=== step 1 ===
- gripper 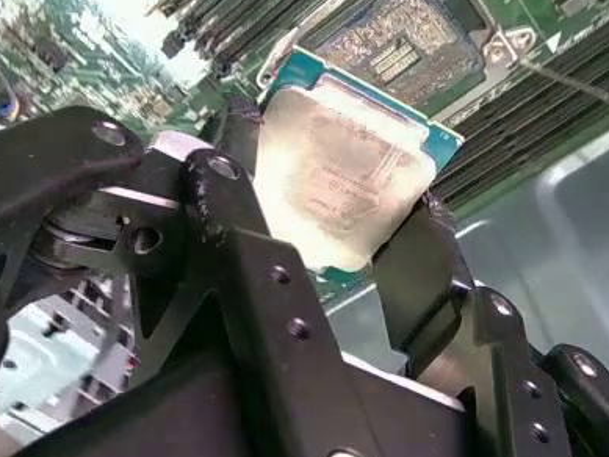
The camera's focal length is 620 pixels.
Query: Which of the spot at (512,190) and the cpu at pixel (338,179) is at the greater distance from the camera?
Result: The spot at (512,190).
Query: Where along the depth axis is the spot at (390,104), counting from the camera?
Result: Around 5.4 inches.
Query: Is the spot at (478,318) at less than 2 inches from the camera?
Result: Nope.
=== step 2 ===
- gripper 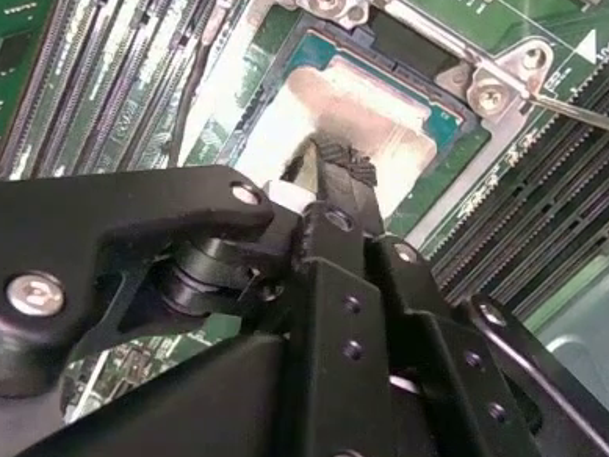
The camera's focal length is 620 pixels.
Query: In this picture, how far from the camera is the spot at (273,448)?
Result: Around 2.7 inches.
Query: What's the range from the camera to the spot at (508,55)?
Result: Around 5.9 inches.
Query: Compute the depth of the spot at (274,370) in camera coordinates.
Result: Around 3.2 inches.
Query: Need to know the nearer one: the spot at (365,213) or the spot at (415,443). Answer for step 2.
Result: The spot at (415,443).
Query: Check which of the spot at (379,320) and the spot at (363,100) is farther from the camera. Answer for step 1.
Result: The spot at (379,320).
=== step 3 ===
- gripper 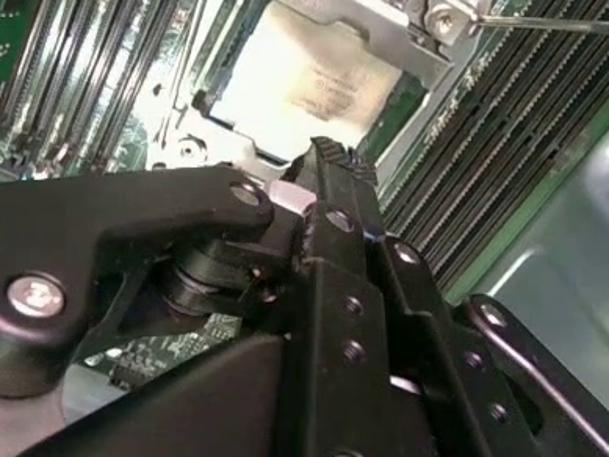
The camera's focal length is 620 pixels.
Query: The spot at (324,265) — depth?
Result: Around 3.9 inches.
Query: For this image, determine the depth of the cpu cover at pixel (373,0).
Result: Around 6.3 inches.
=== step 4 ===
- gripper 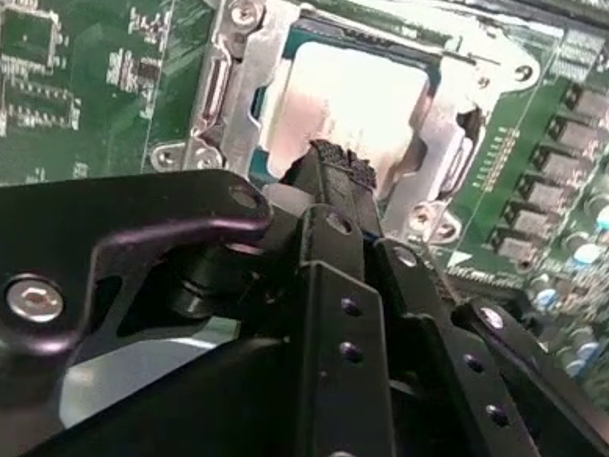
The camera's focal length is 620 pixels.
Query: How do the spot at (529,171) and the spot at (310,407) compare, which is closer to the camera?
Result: The spot at (310,407).
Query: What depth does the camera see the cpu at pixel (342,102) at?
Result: Around 6.9 inches.
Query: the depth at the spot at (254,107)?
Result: Around 7.0 inches.
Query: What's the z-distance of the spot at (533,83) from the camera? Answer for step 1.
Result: Around 10.7 inches.
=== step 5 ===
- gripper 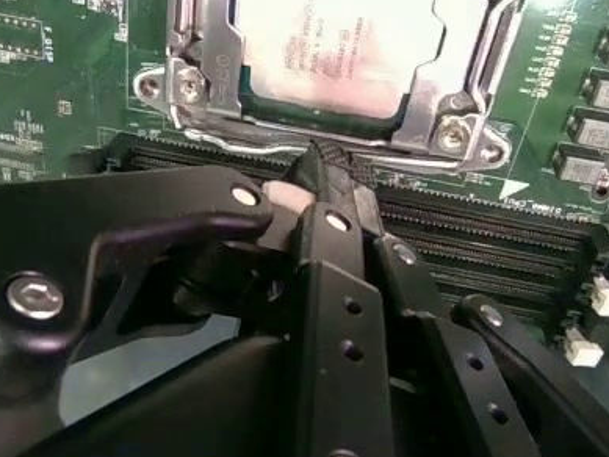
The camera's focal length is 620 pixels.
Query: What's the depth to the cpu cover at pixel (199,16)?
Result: Around 5.9 inches.
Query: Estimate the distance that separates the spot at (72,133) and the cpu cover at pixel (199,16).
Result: Around 2.3 inches.
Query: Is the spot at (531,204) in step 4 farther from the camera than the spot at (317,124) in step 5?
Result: Yep.
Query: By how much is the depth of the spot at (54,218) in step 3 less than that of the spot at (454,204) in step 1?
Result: 9.0 inches.
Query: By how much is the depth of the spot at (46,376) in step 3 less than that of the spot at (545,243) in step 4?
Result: 5.7 inches.
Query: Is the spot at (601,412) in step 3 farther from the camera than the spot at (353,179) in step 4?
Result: Nope.
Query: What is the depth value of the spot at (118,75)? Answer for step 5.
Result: Around 6.6 inches.
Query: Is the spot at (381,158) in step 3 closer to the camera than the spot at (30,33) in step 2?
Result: Nope.
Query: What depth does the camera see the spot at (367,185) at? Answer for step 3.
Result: Around 6.0 inches.
